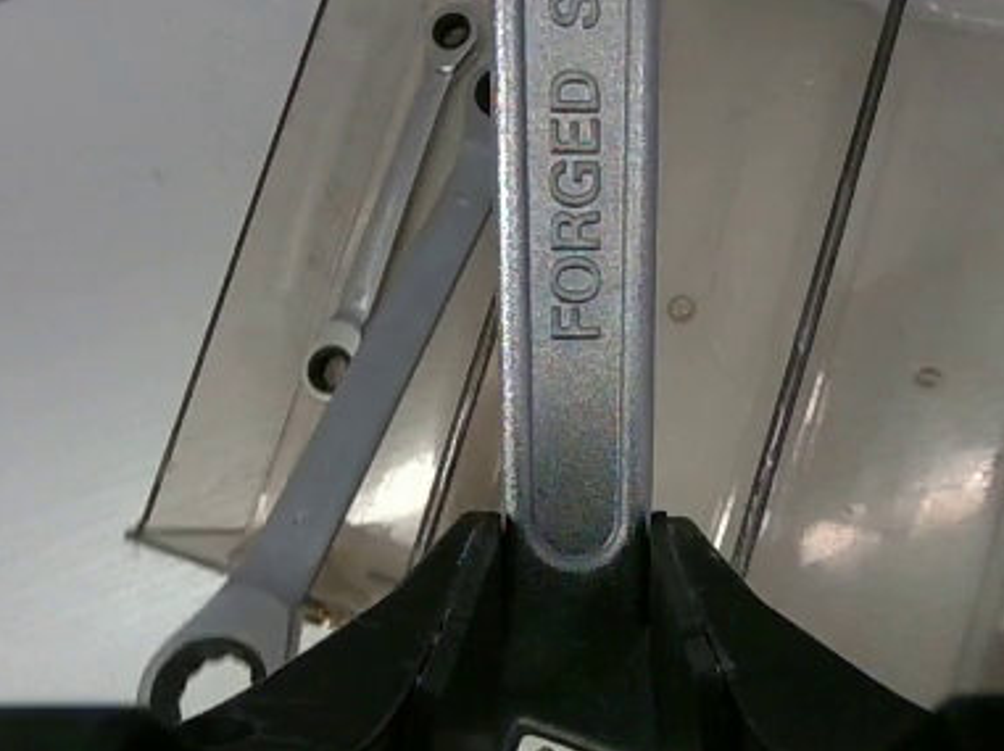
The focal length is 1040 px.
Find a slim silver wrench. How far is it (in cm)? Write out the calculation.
Location: (451, 40)
Edge pixels: (322, 399), (463, 9)
Apparent size = √((463 − 322)² + (399 − 9)²) = 415 px
True size ≈ 13.8 cm
Distance = focal length × true size ÷ apparent size = 1040 × 13.8 ÷ 415 = 34.6 cm
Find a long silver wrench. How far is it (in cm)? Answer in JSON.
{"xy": [246, 623], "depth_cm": 25.1}
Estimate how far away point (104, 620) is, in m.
0.343
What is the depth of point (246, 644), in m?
0.249
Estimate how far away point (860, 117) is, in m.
0.325
